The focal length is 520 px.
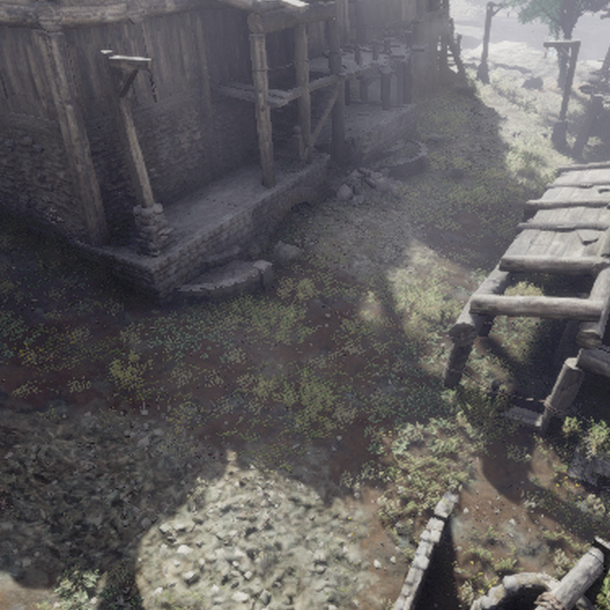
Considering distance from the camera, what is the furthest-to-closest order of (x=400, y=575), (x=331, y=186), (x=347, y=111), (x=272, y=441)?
(x=347, y=111) → (x=331, y=186) → (x=272, y=441) → (x=400, y=575)

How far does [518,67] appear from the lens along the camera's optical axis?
131ft

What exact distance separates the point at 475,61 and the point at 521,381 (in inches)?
1447

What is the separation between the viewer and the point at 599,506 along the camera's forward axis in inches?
375

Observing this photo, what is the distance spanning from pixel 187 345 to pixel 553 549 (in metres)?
8.59

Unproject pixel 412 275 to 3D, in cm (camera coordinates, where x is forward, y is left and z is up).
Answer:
(1595, -333, 91)

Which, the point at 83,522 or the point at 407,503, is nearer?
the point at 83,522

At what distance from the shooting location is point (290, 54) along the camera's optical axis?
1943 cm

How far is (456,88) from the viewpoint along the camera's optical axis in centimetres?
3099

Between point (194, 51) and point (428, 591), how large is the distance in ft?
49.7

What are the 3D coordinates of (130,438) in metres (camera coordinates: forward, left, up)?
(10.50, 3.45, -2.64)

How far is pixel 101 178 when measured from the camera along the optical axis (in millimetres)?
13904

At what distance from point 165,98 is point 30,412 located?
945 cm

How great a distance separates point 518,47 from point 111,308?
44.3 m

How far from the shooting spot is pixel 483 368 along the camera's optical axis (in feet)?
41.8

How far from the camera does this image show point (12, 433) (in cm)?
969

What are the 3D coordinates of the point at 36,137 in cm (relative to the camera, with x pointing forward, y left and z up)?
(1349, 690, 433)

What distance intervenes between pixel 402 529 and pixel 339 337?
17.2 feet

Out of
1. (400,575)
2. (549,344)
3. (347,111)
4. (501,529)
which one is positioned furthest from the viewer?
(347,111)

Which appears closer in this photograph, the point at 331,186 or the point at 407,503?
the point at 407,503

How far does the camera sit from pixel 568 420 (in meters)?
11.0

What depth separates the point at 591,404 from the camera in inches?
462

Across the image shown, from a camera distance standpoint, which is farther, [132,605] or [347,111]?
[347,111]
